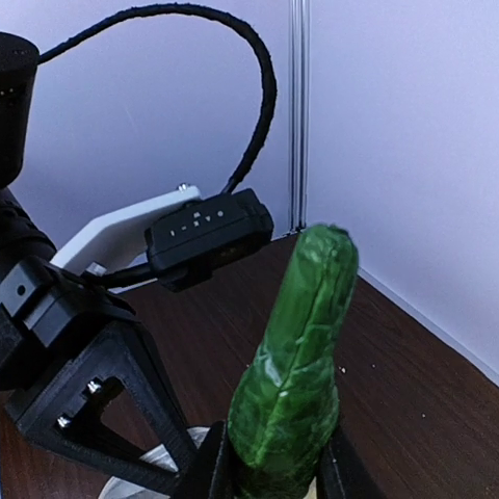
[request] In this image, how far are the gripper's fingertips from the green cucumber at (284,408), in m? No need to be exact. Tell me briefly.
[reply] Around 0.04 m, I'd say.
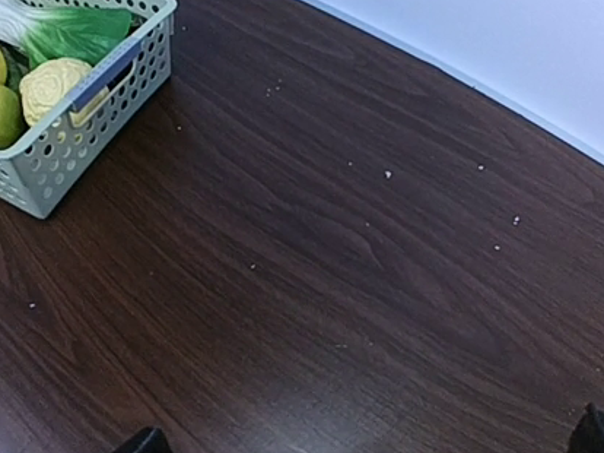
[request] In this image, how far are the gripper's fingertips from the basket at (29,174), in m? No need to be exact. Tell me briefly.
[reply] Around 0.31 m, I'd say.
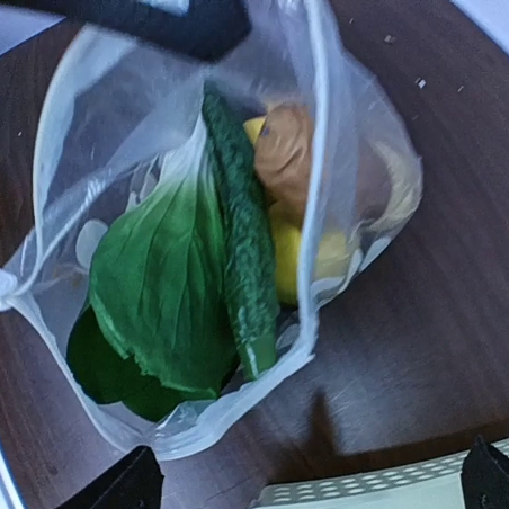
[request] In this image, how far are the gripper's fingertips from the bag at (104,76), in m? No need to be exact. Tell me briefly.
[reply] Around 0.12 m, I'd say.
